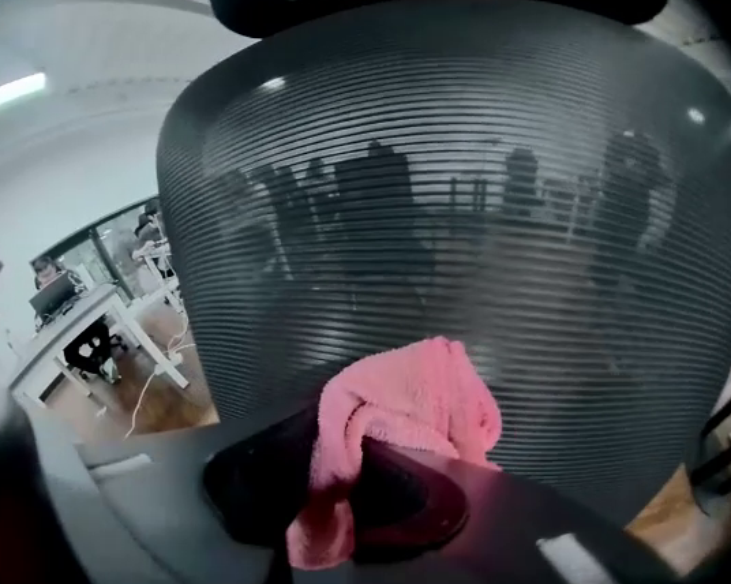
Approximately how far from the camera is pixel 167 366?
32.34 inches

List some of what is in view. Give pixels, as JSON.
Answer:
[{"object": "pink cloth", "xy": [411, 404]}, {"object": "black chair", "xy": [448, 194]}]

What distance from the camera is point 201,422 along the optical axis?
2.463 ft

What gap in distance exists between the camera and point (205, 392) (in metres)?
0.910

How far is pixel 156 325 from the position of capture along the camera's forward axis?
4.918 ft

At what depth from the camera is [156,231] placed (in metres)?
1.392

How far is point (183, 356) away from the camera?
114.8 cm
